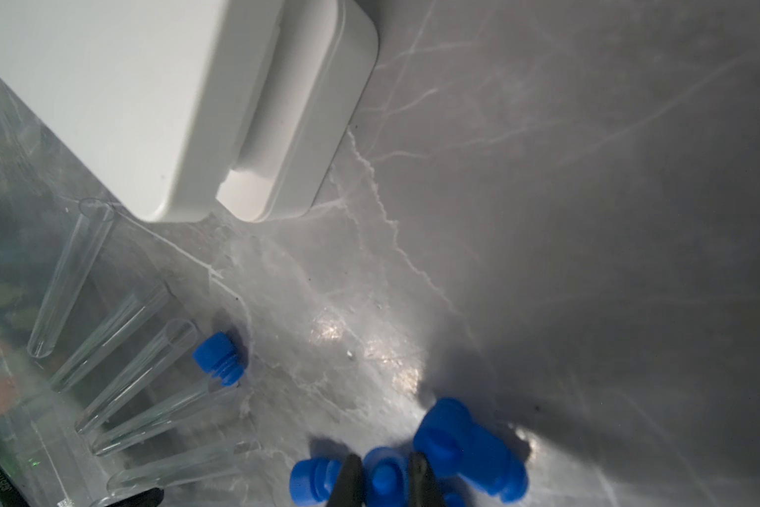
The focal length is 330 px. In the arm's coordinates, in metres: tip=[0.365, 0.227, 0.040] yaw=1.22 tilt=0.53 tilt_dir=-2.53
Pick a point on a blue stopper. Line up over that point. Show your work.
Blue stopper: at (383, 486)
Where the gripper would land: (411, 421)
Gap right in the image ≈ 0.006 m, ignoring height (the point only appears left of the landing spot because of the viewpoint)
Gap up in the image ≈ 0.006 m, ignoring height (the point only appears below the landing spot because of the viewpoint)
Image right, in the arm's axes = (cos(yaw), sin(yaw)) = (cos(1.22), sin(1.22)) = (0.344, 0.939)
Image up, in the arm's axes = (-sin(yaw), cos(yaw)) = (-0.939, 0.344)
Move = gap right × image right + gap up × image up = 0.006 × (0.344, 0.939) + 0.006 × (-0.939, 0.344) = (-0.004, 0.008) m
Target = tip + move = (0.365, 0.227) + (-0.004, 0.008) = (0.361, 0.235) m
Distance to move = √((-0.004)² + 0.008²) = 0.009 m
Lined up before the move (within 0.02 m)? 0.009 < 0.02, so yes
